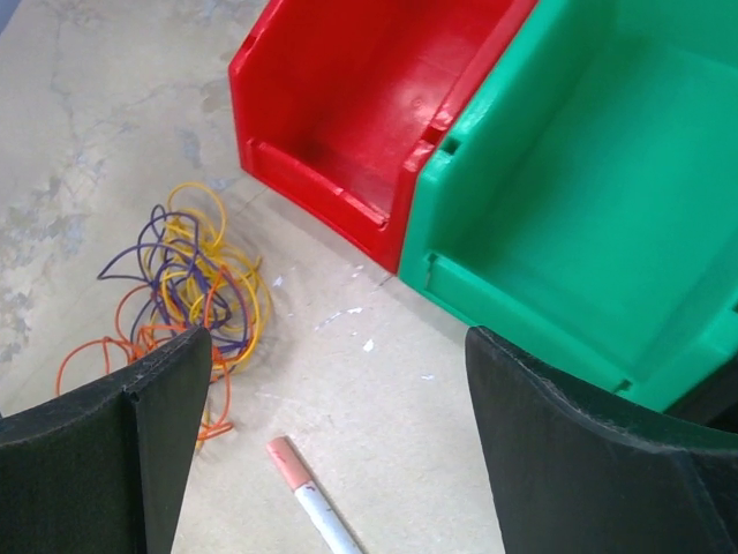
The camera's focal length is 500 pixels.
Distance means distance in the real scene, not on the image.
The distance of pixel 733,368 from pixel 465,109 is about 5 in.
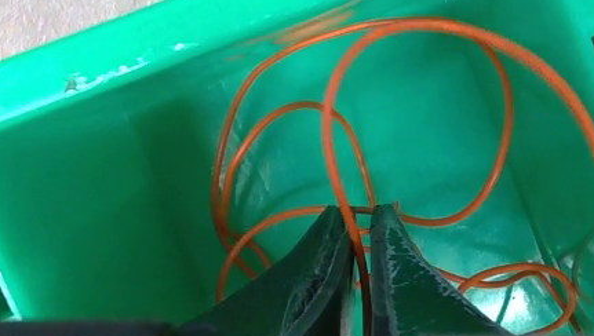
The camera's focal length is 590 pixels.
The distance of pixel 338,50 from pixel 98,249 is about 3 in.
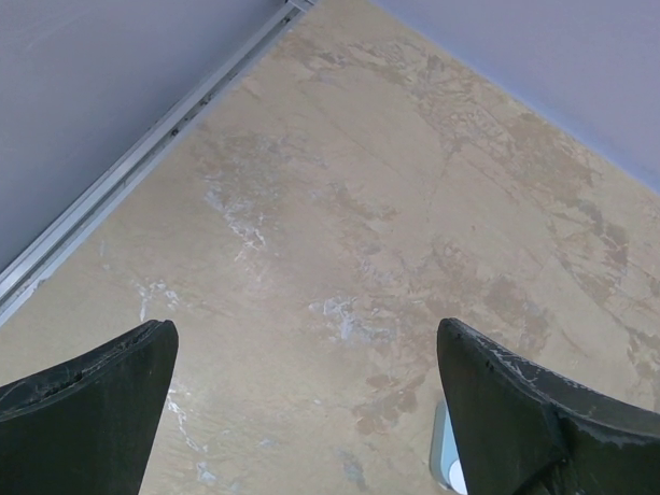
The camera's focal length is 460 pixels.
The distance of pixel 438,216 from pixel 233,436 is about 11 in.
